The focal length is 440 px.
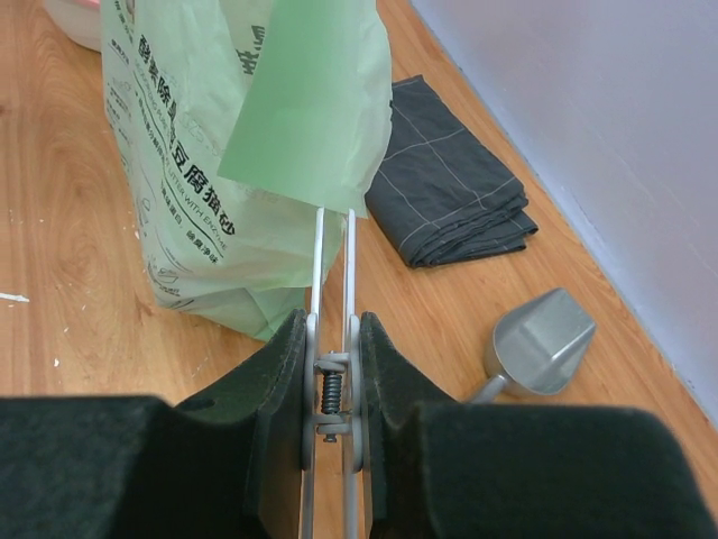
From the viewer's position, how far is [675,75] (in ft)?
1.445

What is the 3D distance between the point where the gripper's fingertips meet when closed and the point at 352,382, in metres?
0.035

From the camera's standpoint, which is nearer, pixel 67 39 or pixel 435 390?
pixel 435 390

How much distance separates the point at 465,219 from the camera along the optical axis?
48.6cm

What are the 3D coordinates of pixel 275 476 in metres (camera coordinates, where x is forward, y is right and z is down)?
(0.068, -0.013, 0.033)

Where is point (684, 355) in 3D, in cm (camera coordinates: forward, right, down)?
(48.4, 36.9, 10.0)

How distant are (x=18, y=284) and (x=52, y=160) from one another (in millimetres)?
134

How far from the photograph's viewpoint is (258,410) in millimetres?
68

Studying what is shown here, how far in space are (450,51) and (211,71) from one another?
0.633 metres

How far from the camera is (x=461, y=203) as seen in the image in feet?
1.622

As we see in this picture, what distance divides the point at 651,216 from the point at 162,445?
577mm

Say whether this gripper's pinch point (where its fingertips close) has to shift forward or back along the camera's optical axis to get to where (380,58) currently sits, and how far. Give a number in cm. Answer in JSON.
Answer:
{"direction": "forward", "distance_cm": 2.2}

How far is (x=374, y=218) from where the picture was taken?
0.474 meters

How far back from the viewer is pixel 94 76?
18.70 inches

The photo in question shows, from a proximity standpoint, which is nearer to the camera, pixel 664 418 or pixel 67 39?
pixel 664 418

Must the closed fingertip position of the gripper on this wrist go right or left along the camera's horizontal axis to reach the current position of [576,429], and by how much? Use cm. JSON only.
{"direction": "right", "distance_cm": 2.3}

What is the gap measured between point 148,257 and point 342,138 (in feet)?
0.521

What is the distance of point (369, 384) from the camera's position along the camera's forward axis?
0.289 ft

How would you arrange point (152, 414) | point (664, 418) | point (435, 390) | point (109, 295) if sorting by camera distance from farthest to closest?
point (664, 418), point (109, 295), point (435, 390), point (152, 414)

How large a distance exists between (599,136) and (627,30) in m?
0.113

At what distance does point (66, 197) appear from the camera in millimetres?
393

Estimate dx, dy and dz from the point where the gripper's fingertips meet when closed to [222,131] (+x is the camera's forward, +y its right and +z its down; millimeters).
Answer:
(28, -48, -74)

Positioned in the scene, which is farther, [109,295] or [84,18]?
[84,18]

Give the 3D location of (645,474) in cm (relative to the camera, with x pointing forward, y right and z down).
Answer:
(3.1, 2.1, 1.5)

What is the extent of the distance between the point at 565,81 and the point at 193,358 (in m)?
0.539

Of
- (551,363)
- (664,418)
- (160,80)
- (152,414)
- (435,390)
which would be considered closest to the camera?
(152,414)

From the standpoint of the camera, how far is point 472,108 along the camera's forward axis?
0.634 meters
